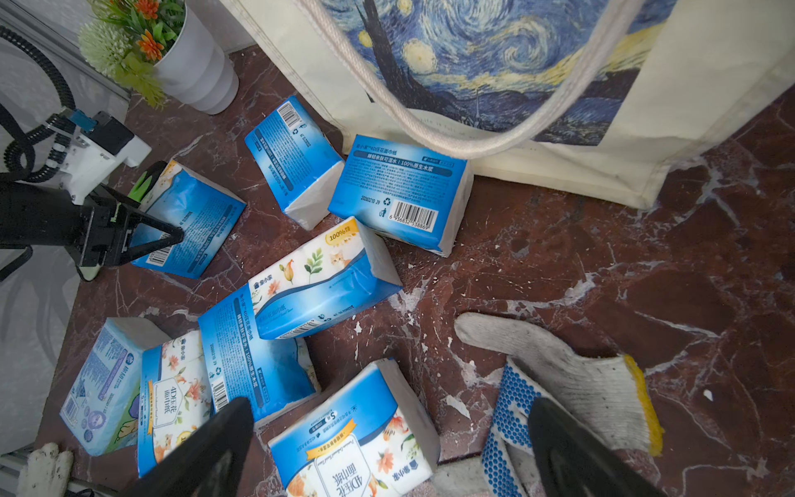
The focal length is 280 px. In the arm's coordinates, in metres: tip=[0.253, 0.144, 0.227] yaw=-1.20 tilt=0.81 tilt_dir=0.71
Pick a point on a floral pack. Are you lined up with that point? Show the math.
Floral pack: at (357, 439)
Where the gripper would land if it went straight down: (459, 361)
Error right in the image: about -0.079 m
Error up in the image: about -0.055 m
Image right, in the arm's axes = (cos(yaw), sin(yaw)) = (cos(-1.20), sin(-1.20)) = (0.362, -0.932)
Image up, in the arm's axes = (-sin(yaw), cos(yaw)) = (0.932, 0.362)
Move = error right * image right + error up * image up = -0.079 * (0.362, -0.932) + (-0.055) * (0.932, 0.362) = (-0.080, 0.054) m
Goal = tip + move = (0.253, 0.144) + (-0.080, 0.054) = (0.173, 0.198) m
Length of the move = sqrt((-0.080)^2 + 0.054^2) = 0.097 m
Lined up (within 0.02 m)? 0.097 >= 0.02, so no
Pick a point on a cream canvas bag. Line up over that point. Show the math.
Cream canvas bag: at (709, 86)
Where the gripper would land if it went straight down: (459, 361)
Error right in the image: about 0.167 m
Error up in the image: about 0.154 m
Image right, in the arm's axes = (cos(yaw), sin(yaw)) = (cos(-1.20), sin(-1.20)) = (0.362, -0.932)
Image up, in the arm's axes = (-sin(yaw), cos(yaw)) = (0.932, 0.362)
Move = error right * image right + error up * image up = 0.167 * (0.362, -0.932) + 0.154 * (0.932, 0.362) = (0.204, -0.100) m
Goal = tip + move = (0.253, 0.144) + (0.204, -0.100) = (0.457, 0.044) m
Length of the move = sqrt(0.204^2 + (-0.100)^2) = 0.227 m
Lined up before the move (within 0.02 m)? 0.227 >= 0.02, so no
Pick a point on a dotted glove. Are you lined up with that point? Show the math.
Dotted glove: at (559, 387)
Where the gripper would land if it went straight down: (459, 361)
Error right in the image: about 0.089 m
Error up in the image: about -0.017 m
Image right, in the arm's axes = (cos(yaw), sin(yaw)) = (cos(-1.20), sin(-1.20)) = (0.362, -0.932)
Image up, in the arm's axes = (-sin(yaw), cos(yaw)) = (0.932, 0.362)
Move = error right * image right + error up * image up = 0.089 * (0.362, -0.932) + (-0.017) * (0.932, 0.362) = (0.016, -0.089) m
Goal = tip + move = (0.253, 0.144) + (0.016, -0.089) = (0.269, 0.055) m
Length of the move = sqrt(0.016^2 + (-0.089)^2) = 0.090 m
Lined up (within 0.02 m)? 0.090 >= 0.02, so no
